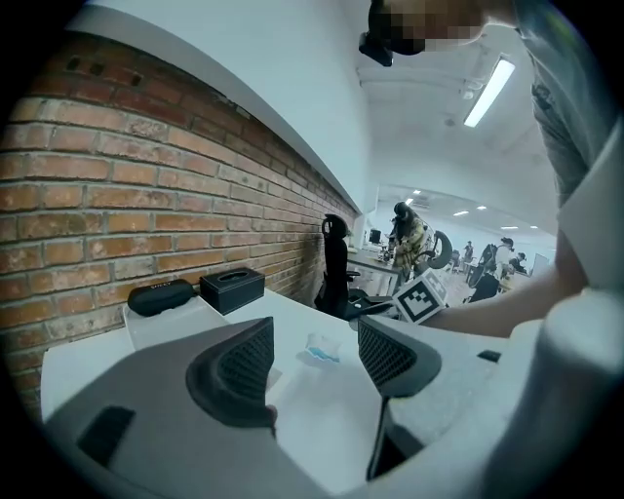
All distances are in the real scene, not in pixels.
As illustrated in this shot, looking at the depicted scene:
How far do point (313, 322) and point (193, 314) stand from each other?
352 millimetres

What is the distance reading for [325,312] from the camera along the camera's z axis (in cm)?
107.9

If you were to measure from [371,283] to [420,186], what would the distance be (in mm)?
2191

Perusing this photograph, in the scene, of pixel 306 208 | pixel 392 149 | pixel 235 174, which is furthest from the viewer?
pixel 392 149

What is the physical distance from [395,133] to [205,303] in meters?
3.481

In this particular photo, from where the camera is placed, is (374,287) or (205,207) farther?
(374,287)

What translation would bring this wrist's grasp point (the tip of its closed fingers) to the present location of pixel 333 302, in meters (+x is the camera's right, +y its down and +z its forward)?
(0.133, 0.362, 0.923)

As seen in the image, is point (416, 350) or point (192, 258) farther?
point (192, 258)

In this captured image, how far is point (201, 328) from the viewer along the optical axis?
0.232 meters

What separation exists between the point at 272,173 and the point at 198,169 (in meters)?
0.338

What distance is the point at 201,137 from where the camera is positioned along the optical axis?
11.98 inches

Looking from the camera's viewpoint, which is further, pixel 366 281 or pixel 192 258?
pixel 366 281

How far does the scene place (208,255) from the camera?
1.407 feet

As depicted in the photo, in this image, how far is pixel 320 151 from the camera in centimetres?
68.5

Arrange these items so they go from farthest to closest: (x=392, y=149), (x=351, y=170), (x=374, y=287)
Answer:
(x=374, y=287)
(x=392, y=149)
(x=351, y=170)

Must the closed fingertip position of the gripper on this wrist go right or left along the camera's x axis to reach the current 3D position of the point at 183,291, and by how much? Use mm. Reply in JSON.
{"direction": "left", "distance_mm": 316}

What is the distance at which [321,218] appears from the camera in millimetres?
1250

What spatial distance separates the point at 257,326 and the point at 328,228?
3.432ft

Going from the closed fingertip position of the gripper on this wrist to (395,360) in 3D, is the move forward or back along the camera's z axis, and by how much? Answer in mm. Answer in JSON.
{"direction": "back", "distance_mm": 55}

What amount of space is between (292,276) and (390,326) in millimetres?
963

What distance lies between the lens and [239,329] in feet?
0.214

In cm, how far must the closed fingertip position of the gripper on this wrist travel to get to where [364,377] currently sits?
31.7

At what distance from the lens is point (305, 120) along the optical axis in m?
0.509

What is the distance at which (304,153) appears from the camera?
2.204 feet

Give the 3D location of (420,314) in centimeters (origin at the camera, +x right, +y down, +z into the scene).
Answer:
(17.1, 11.0, 19.4)

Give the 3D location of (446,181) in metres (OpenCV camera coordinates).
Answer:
(2.344, -1.157, 1.968)

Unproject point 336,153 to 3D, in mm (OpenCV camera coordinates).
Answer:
(151, -636, 897)
